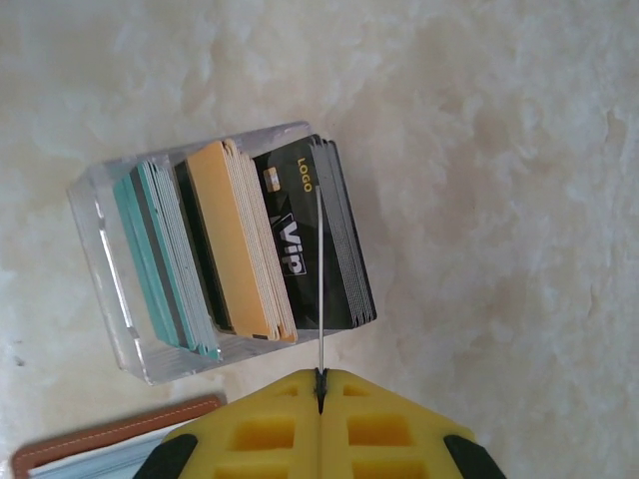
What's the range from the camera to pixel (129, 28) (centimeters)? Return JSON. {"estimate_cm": 21.5}
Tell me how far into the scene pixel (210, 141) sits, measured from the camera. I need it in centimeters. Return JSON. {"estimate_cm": 23.0}
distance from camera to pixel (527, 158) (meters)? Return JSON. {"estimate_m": 0.315}
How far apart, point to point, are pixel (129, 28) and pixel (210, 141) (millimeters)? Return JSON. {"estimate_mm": 74}
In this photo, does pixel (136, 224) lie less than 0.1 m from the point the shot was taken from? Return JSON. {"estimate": false}
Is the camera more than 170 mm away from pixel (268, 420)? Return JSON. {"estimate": false}
